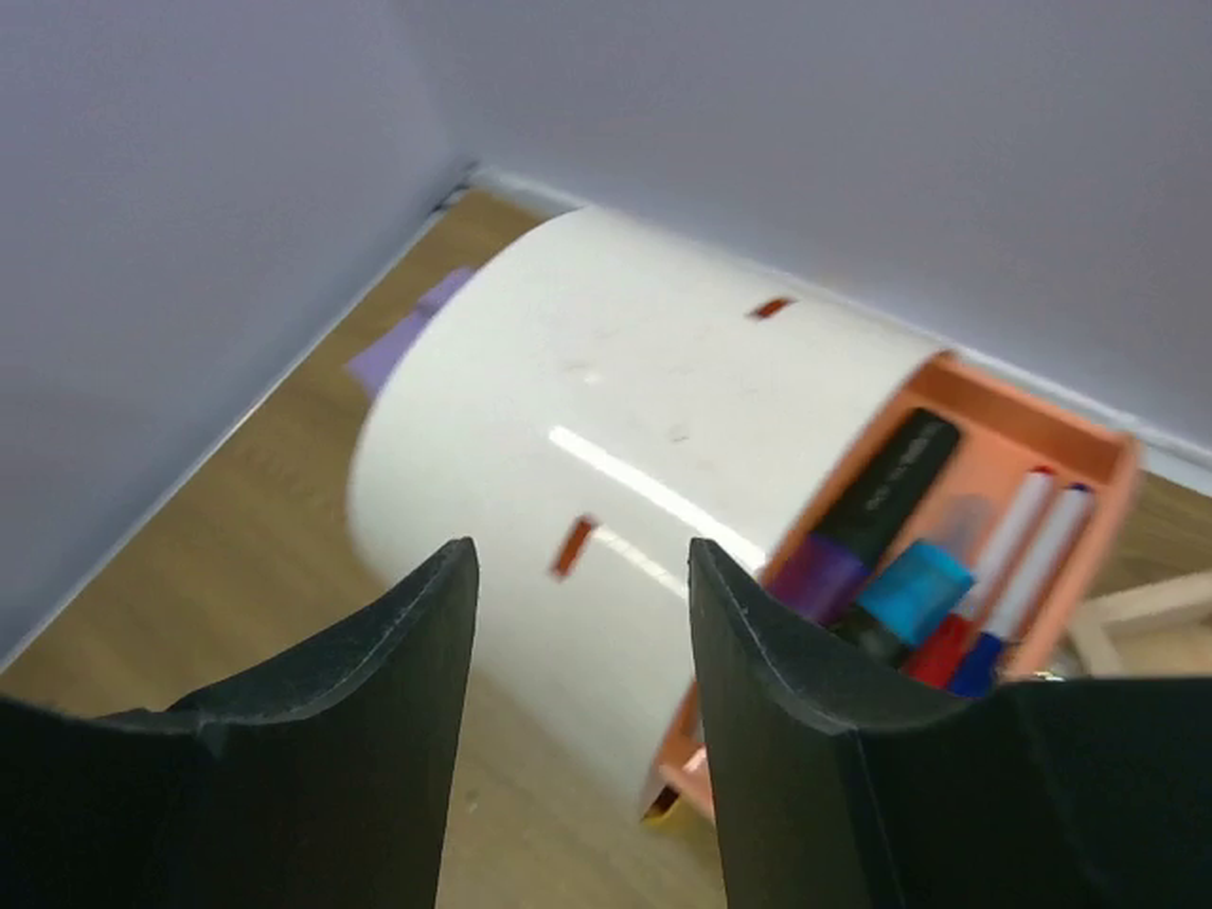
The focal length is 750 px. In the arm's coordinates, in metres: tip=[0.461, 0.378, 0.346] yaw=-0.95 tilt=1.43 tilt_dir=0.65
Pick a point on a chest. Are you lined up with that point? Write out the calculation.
Chest: at (606, 493)
Going straight down, the gripper lands at: (648, 677)
Offset right in the image: about -0.008 m
Offset up in the image: about 0.055 m
Image right, in the arm's axes = (cos(yaw), sin(yaw)) = (cos(-0.95), sin(-0.95)) = (0.582, -0.813)
Image up, in the arm's axes = (-sin(yaw), cos(yaw)) = (0.813, 0.582)
Move = offset right * image right + offset up * image up = -0.008 * (0.582, -0.813) + 0.055 * (0.813, 0.582) = (0.040, 0.039) m
Goal = tip + move = (0.461, 0.378) + (0.040, 0.039) = (0.501, 0.417) m
Length of the move = sqrt(0.040^2 + 0.039^2) = 0.056 m
Lined up (within 0.02 m)? 0.056 >= 0.02, so no
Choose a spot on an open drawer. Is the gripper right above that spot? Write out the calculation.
Open drawer: at (1089, 464)
Going straight down, the gripper lands at: (648, 677)
Offset right in the image: about 0.162 m
Offset up in the image: about 0.076 m
Image right, in the arm's axes = (cos(yaw), sin(yaw)) = (cos(-0.95), sin(-0.95)) = (0.582, -0.813)
Image up, in the arm's axes = (-sin(yaw), cos(yaw)) = (0.813, 0.582)
Move = offset right * image right + offset up * image up = 0.162 * (0.582, -0.813) + 0.076 * (0.813, 0.582) = (0.156, -0.087) m
Goal = tip + move = (0.461, 0.378) + (0.156, -0.087) = (0.617, 0.291) m
Length of the move = sqrt(0.156^2 + (-0.087)^2) = 0.179 m
Lined up (within 0.02 m)? 0.179 >= 0.02, so no
